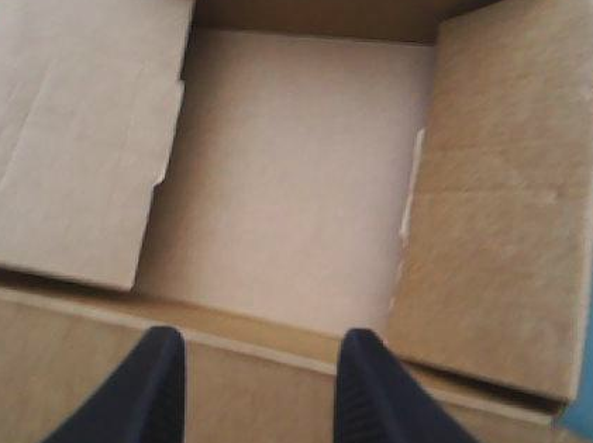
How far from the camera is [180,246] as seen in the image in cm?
41.3

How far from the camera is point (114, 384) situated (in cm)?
9.5

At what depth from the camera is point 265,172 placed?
41.1cm

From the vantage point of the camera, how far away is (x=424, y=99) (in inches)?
15.76

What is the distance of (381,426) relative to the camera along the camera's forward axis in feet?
0.295

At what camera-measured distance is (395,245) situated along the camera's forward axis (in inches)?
15.29

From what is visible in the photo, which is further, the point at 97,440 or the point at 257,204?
the point at 257,204

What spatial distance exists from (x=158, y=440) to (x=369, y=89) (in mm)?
336

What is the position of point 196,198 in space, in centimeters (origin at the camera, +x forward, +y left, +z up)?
(41.6, 6.0, 1.4)

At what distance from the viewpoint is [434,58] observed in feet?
1.325

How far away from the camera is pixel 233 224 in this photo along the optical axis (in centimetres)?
40.9

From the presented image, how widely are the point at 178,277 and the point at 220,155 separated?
7.8 centimetres

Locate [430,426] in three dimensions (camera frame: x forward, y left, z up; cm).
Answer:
(8.9, -1.7, -2.6)

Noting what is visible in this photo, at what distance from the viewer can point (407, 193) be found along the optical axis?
39.2 cm

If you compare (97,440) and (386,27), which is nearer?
(97,440)

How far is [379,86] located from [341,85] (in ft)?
0.073

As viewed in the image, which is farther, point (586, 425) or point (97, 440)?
point (586, 425)

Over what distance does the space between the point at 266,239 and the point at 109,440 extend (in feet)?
1.057

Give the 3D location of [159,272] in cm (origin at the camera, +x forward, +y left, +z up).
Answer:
(41.2, 8.1, -3.0)

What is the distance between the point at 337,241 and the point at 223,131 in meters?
0.098

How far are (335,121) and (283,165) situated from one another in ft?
0.131
